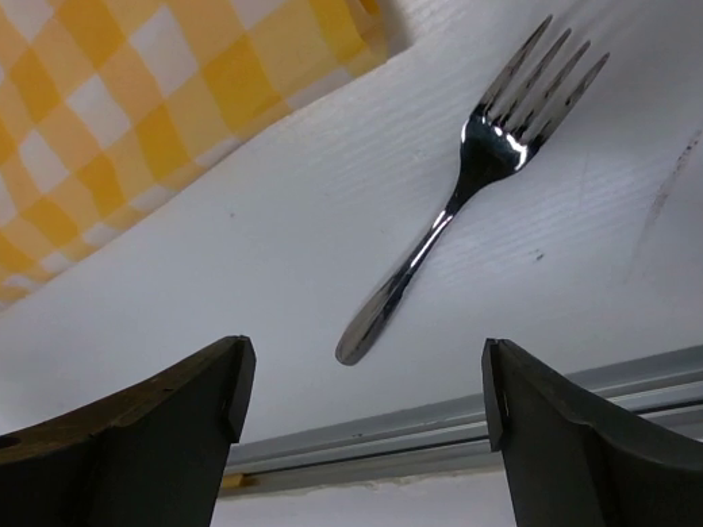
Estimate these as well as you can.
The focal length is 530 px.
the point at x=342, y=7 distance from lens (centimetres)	16.4
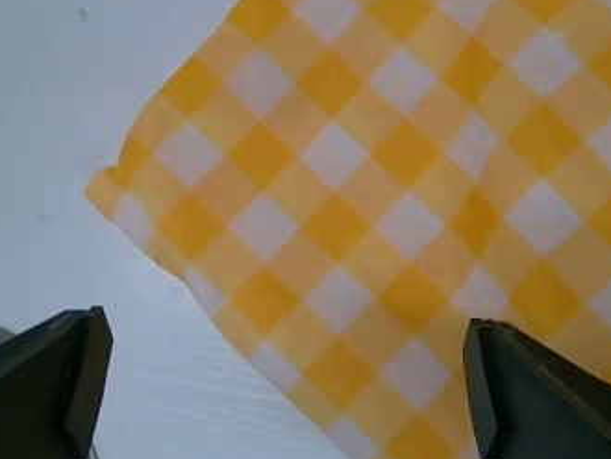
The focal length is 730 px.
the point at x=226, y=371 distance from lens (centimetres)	38.1
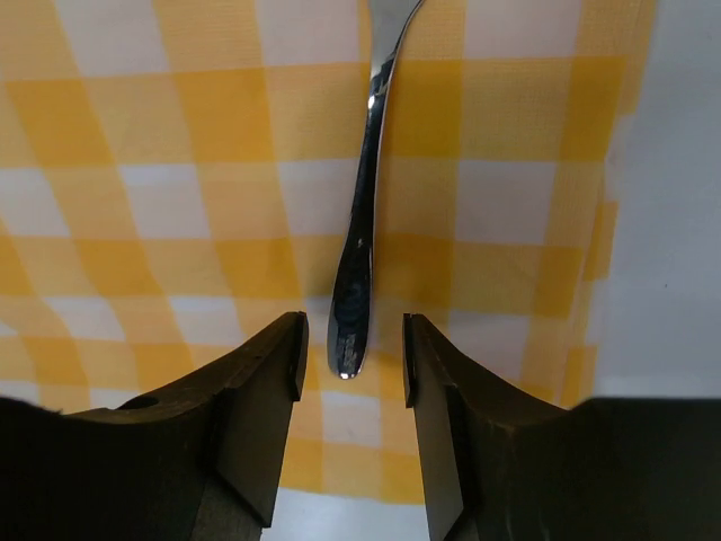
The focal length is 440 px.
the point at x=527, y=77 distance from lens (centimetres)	10.6
